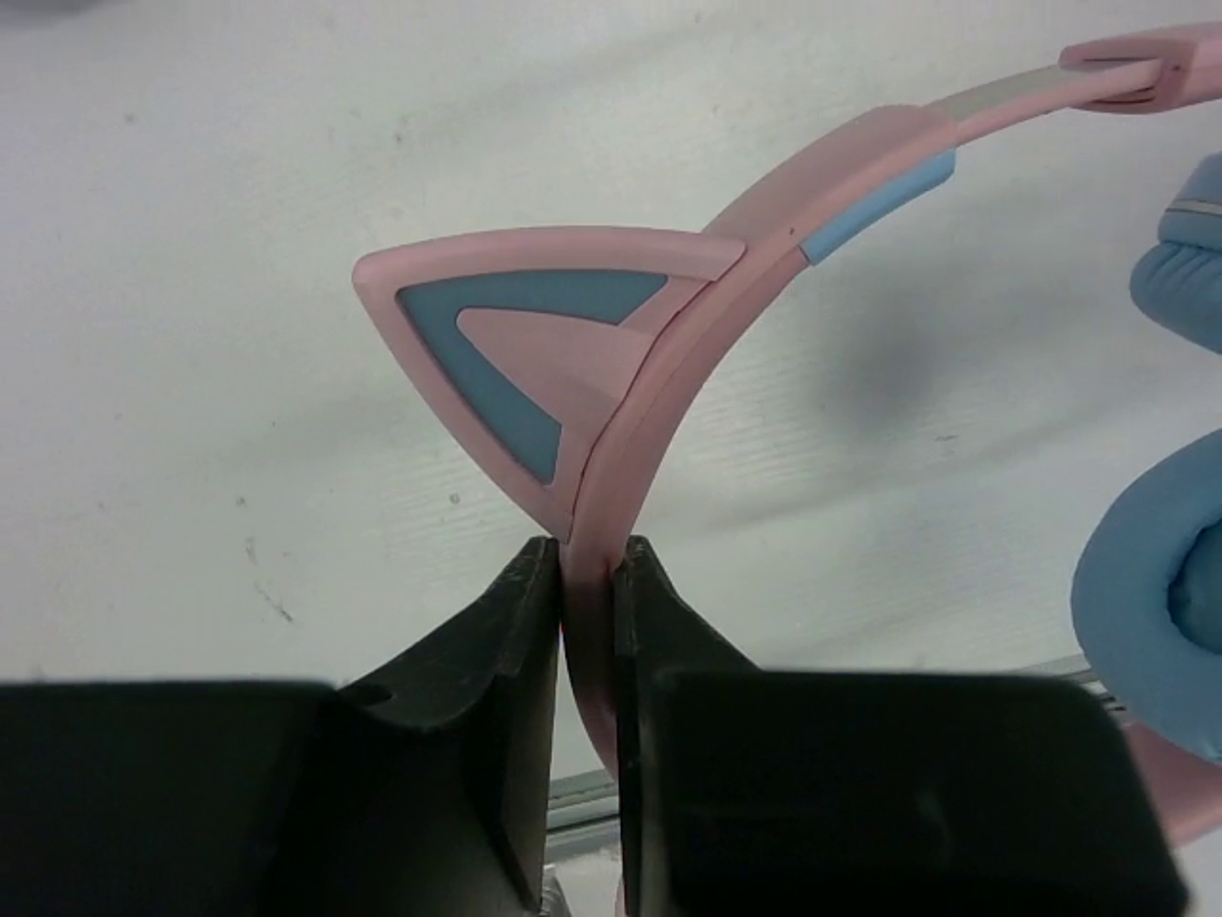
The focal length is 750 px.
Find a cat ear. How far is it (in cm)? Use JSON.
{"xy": [524, 333], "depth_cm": 10.5}
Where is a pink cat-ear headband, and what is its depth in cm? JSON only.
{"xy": [562, 344], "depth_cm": 10.6}
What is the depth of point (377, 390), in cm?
30.3
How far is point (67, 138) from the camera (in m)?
0.28
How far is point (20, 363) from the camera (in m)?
0.30
